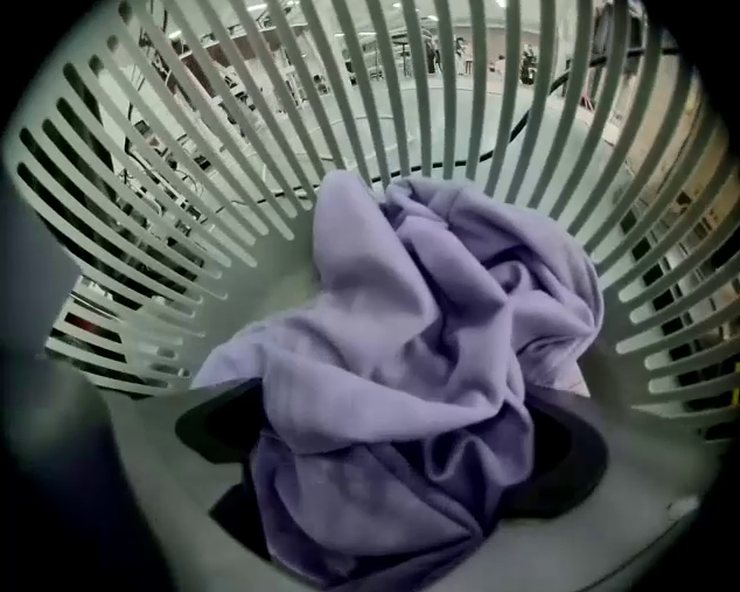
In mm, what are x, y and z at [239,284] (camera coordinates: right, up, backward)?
(-104, 9, -122)

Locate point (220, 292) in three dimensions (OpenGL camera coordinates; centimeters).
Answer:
(-11.7, 0.3, -11.4)

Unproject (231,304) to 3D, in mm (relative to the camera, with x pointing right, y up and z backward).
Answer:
(-112, -7, -122)

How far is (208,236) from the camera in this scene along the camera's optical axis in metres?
0.088

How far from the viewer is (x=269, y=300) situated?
0.135 meters

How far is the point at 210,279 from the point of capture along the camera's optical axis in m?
0.105

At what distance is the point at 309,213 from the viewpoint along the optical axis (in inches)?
4.76

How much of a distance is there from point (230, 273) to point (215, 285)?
0.015 meters

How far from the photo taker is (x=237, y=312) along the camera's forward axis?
0.125 m

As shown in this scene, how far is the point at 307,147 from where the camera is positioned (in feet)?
0.280

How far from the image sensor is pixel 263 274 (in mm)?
132

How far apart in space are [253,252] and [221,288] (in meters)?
0.039

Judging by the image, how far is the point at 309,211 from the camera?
120 millimetres

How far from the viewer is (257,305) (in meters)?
0.133
